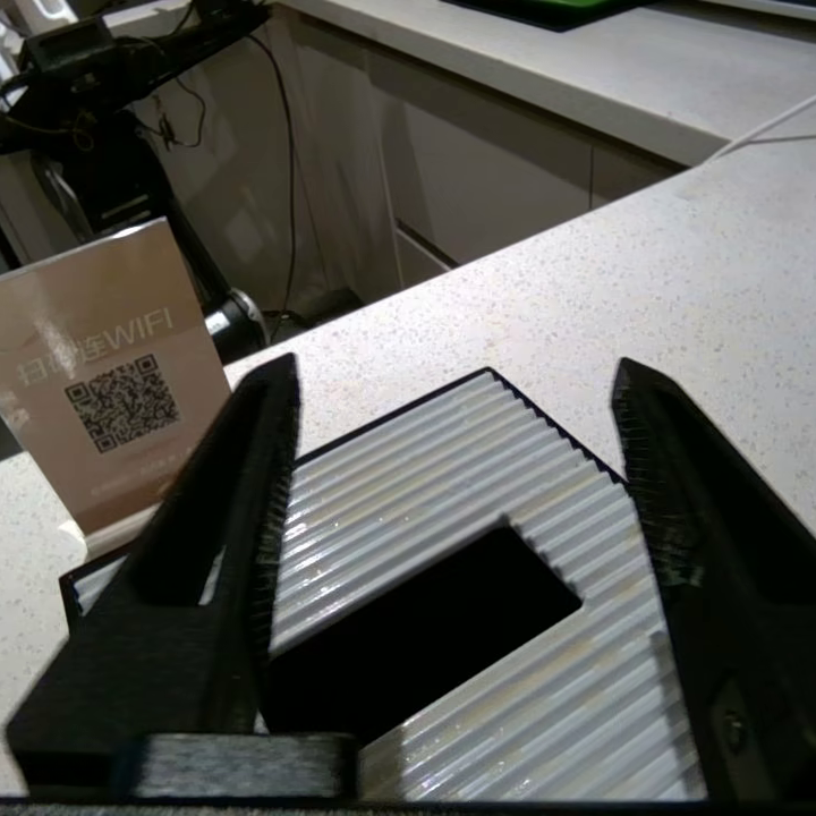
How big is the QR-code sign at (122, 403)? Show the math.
Physical span ≈ 4.4 cm
Opposite edges: (82, 421), (166, 385)
Apparent span = √((166 - 82)² + (421 - 385)²) = 91 px
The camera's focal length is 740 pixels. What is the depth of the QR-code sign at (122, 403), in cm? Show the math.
Depth = focal length × physical span / apparent span = 740 × 4.4 / 91 = 35.8 cm
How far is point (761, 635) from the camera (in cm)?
8.1
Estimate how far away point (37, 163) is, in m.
1.181
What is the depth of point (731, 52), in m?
0.787
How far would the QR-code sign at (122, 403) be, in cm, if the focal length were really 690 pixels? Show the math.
Depth = focal length × physical span / apparent span = 690 × 4.4 / 91 = 33.4 cm
